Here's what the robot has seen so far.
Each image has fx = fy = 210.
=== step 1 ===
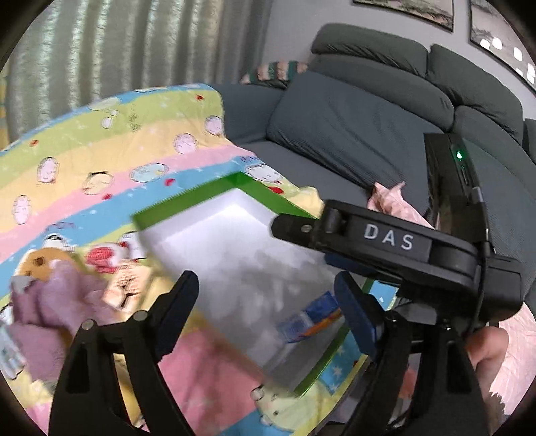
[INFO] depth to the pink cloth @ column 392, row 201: 464 millimetres
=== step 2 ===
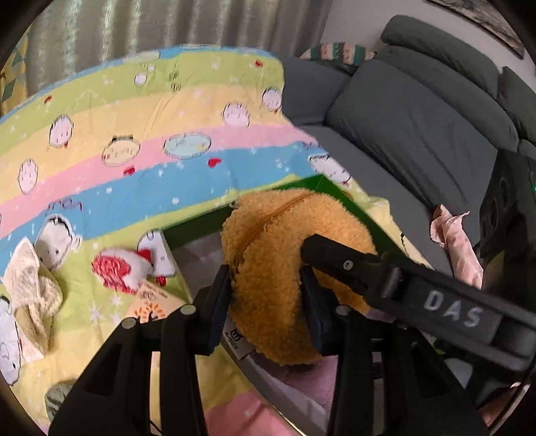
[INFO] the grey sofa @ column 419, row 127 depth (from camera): 435 millimetres
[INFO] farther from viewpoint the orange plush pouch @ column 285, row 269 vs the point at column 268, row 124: the point at column 268, row 124
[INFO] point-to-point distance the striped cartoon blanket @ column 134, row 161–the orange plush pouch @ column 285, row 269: 356 millimetres
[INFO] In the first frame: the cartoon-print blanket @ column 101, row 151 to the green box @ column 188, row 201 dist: 387 millimetres
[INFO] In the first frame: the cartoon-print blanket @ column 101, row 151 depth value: 392 millimetres
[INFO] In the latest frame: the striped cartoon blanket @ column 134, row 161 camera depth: 310 millimetres
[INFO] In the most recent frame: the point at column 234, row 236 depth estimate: 113 millimetres
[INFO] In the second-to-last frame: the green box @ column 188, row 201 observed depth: 279 millimetres
